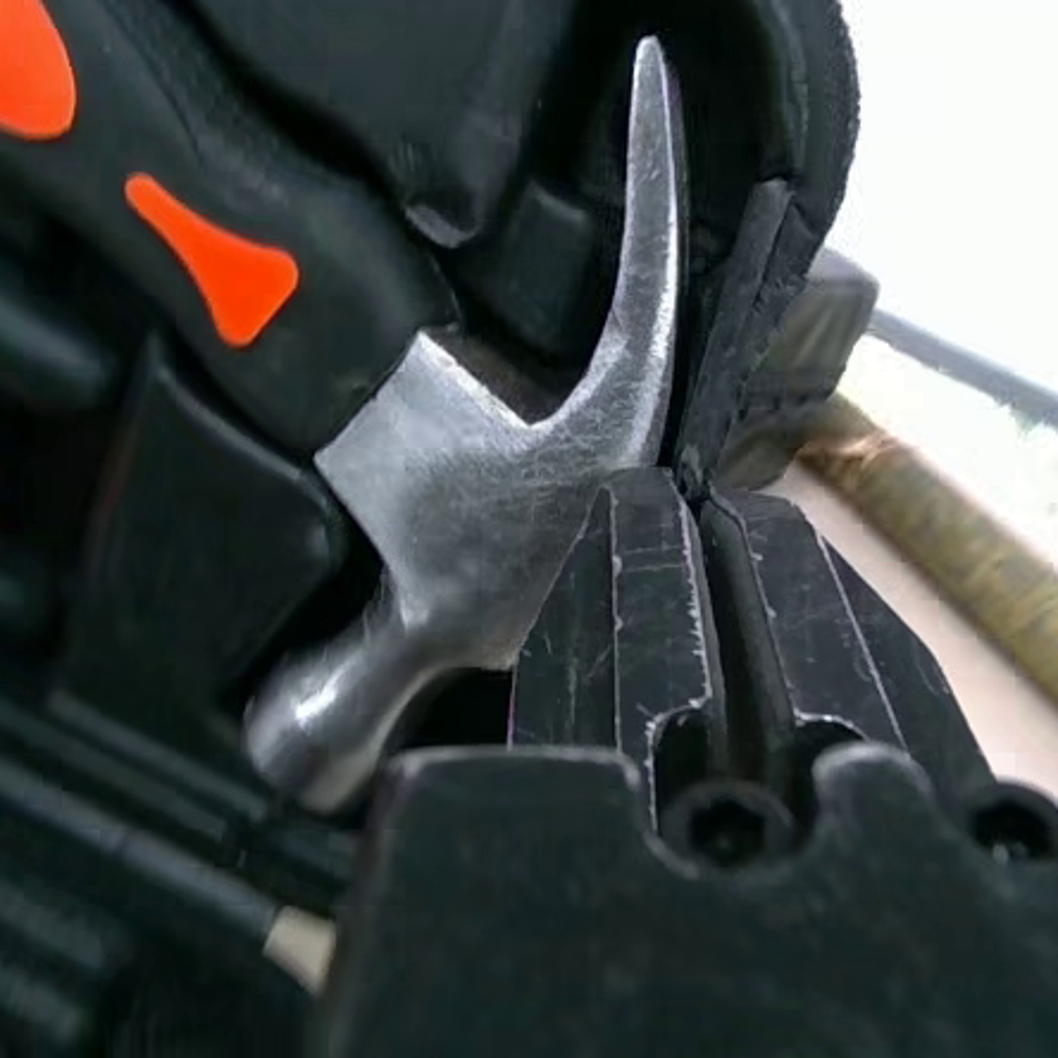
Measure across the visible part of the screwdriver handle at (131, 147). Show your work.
True span: about 2.8 cm
Endpoints: (61, 221), (212, 62)
Apparent span = sqrt((212 - 61)^2 + (221 - 62)^2) = 219 px
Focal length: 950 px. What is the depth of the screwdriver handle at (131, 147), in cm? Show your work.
Depth = focal length * true span / apparent span = 950 * 2.8 / 219 = 12.1 cm
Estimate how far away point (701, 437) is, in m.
0.117
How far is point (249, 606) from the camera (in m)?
0.136
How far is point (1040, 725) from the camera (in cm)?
28.5
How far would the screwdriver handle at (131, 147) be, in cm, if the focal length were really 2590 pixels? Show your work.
Depth = focal length * true span / apparent span = 2590 * 2.8 / 219 = 33.1 cm
